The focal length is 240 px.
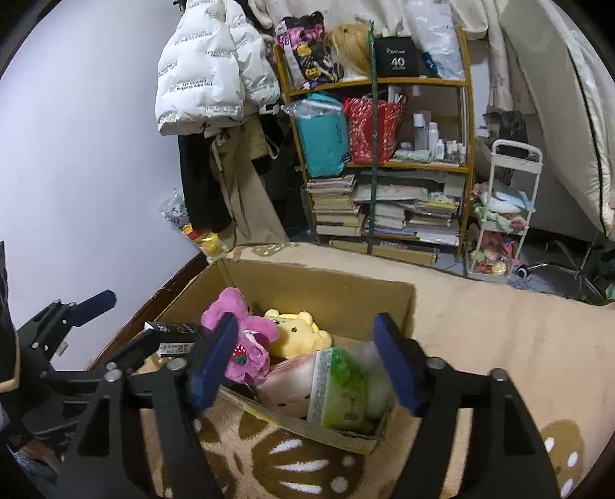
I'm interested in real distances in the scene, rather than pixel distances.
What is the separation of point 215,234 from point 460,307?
100.1 centimetres

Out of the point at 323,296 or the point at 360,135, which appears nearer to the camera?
the point at 323,296

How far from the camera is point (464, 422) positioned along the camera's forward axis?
0.532 ft

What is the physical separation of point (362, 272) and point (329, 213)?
65.8 cm

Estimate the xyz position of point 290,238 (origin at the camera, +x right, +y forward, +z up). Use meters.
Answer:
(-0.079, 1.200, 0.083)

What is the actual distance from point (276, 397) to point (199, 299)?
0.155 metres

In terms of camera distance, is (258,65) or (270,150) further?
(270,150)

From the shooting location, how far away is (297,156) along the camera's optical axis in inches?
39.84

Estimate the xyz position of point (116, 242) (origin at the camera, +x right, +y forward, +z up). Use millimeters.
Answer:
(-849, 807, 56)

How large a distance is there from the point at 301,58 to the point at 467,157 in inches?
27.72

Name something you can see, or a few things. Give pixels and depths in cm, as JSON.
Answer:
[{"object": "green-labelled pack", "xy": [340, 388], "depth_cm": 17.6}, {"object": "black tissue pack", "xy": [177, 336], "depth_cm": 19.7}, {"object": "yellow bear plush", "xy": [300, 334], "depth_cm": 25.7}, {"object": "pink plush", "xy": [246, 346], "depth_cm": 19.1}, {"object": "open cardboard box", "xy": [319, 280], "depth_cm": 24.8}]

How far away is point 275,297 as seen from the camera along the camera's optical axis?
0.973ft

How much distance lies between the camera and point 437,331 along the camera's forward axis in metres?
0.268

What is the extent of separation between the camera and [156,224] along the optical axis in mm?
977

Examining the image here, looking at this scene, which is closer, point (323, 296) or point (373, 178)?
point (323, 296)

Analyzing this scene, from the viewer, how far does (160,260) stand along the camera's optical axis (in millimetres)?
1039

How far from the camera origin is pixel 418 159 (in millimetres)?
763

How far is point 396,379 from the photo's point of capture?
0.079m
